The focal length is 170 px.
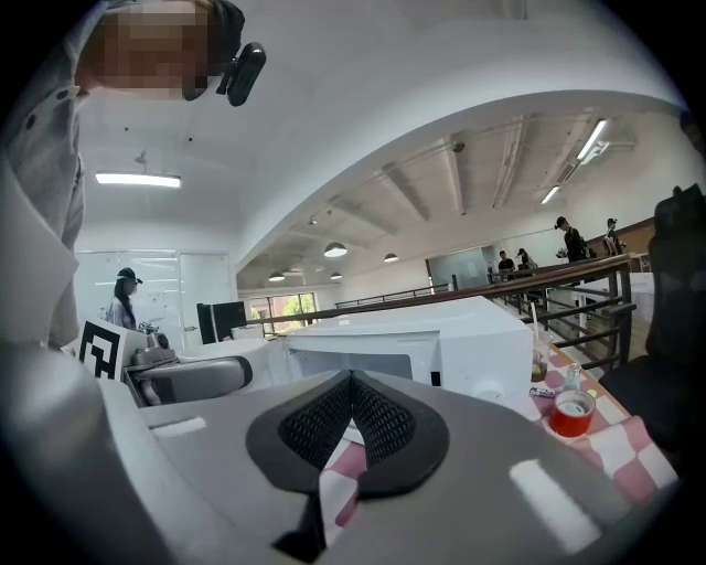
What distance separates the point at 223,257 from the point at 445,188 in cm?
583.8

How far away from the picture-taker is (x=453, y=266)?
5143mm

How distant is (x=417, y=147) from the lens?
1094 mm

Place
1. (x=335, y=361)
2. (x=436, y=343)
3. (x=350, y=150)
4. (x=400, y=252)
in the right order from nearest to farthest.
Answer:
(x=436, y=343), (x=335, y=361), (x=350, y=150), (x=400, y=252)

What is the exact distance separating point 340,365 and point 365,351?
33.8 cm

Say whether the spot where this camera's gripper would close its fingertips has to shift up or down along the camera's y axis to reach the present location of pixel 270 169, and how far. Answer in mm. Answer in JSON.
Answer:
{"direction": "up", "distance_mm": 1858}

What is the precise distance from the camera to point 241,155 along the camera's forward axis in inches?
81.07

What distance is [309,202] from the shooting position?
1.718 metres

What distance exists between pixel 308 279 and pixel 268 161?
3.934 metres

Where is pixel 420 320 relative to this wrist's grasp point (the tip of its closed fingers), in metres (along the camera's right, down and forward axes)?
(0.111, 0.002, 0.137)

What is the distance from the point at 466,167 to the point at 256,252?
5.024 metres

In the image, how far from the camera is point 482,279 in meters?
4.617

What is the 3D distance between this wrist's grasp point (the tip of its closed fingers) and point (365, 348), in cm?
15.3

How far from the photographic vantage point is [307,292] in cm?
560.3

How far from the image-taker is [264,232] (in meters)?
2.266

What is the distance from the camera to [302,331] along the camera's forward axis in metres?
0.356

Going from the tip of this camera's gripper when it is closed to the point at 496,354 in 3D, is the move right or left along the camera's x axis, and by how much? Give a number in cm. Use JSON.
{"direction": "right", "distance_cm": 15.4}

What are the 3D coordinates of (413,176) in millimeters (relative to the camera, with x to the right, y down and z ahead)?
(1452, -2653, 3509)

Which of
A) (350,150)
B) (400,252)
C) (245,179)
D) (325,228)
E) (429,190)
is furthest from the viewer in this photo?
(400,252)

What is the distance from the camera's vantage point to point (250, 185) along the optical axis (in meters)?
2.596

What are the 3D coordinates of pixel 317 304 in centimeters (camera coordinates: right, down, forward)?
(-125.8, 66.4, 567.6)

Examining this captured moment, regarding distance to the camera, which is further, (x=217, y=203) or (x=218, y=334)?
(x=217, y=203)

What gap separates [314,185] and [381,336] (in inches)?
70.03

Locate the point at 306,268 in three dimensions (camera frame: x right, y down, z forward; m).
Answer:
(-1.657, -0.568, 5.694)

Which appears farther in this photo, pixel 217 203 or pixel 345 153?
pixel 217 203

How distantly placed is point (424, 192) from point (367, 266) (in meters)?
3.140

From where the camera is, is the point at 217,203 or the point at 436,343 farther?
the point at 217,203
